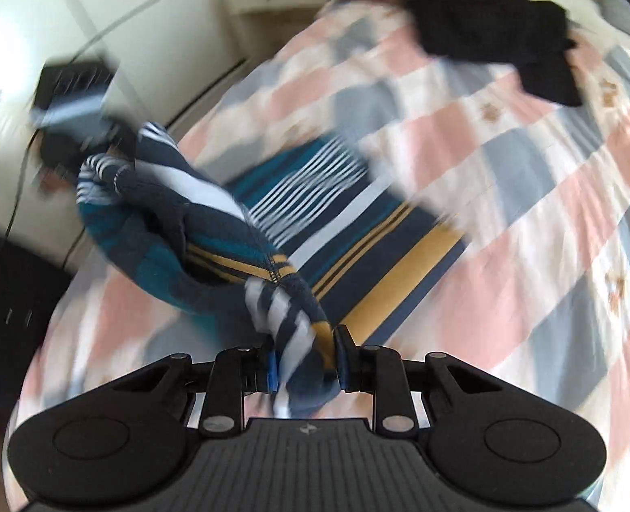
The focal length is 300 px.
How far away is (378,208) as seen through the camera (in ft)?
1.112

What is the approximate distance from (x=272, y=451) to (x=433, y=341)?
0.261 meters

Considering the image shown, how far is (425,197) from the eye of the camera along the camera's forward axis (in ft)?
1.162

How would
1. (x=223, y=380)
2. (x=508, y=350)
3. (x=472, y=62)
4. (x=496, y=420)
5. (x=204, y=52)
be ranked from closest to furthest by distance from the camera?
(x=496, y=420)
(x=223, y=380)
(x=508, y=350)
(x=472, y=62)
(x=204, y=52)

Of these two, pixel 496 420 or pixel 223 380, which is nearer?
pixel 496 420

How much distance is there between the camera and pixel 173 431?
5.0 centimetres

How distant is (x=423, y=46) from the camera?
18.35 inches

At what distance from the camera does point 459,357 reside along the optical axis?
0.860ft

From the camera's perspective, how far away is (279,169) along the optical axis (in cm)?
37.3

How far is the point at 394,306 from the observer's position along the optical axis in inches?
11.28

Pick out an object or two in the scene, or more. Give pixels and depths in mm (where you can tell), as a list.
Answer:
- black garment [505, 36]
- striped shirt [215, 235]
- checkered bedspread [493, 186]: 347 mm

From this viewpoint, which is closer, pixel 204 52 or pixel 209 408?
pixel 209 408

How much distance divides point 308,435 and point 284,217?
0.303m

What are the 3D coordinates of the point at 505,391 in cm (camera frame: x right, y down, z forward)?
(4.9, 3.4, 6.1)

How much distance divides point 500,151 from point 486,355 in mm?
298

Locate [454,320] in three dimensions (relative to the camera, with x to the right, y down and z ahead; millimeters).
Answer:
(142, 64, 280)

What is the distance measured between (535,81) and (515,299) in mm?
465

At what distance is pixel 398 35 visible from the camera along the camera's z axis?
0.484 m
